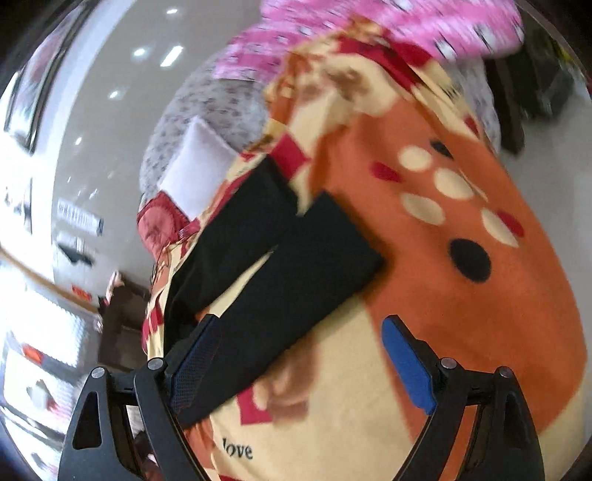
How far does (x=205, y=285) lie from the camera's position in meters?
0.352

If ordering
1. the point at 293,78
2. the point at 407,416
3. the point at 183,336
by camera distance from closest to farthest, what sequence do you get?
the point at 407,416 → the point at 183,336 → the point at 293,78

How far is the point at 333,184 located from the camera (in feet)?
0.739

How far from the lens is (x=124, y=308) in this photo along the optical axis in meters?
1.888

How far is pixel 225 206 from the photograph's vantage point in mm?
338

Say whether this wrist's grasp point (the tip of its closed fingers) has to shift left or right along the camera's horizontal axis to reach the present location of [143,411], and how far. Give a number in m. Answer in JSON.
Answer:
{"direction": "left", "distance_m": 0.047}

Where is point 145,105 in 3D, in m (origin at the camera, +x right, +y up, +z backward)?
(-0.842, 0.816, -0.835)

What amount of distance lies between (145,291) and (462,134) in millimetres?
2439

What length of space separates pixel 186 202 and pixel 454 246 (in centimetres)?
95.6

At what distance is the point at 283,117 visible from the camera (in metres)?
0.551

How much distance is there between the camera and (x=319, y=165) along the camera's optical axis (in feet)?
0.797

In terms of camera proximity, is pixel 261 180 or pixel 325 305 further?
pixel 261 180

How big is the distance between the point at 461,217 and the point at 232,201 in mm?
297

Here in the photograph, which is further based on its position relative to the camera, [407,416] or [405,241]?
[405,241]

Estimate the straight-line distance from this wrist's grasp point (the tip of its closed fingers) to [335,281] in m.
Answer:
0.055

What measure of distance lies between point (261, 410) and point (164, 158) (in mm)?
1091

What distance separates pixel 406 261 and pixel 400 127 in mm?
184

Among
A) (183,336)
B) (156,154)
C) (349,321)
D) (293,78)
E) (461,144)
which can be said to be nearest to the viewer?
(349,321)

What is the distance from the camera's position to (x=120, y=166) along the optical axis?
103.8cm

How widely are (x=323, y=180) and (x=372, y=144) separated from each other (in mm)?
68

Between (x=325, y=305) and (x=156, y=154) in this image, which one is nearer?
(x=325, y=305)

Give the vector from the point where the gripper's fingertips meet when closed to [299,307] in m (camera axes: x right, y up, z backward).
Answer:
(-0.001, -0.009, -0.065)

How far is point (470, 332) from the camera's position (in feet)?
0.318

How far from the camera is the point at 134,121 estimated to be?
34.59 inches

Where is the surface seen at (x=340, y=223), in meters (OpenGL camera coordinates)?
(0.034, 0.026, -0.190)

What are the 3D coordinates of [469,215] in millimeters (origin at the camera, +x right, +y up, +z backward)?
(122, 28, -130)

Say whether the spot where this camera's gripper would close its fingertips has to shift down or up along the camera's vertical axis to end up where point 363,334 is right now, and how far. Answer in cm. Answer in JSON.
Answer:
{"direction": "down", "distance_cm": 2.3}
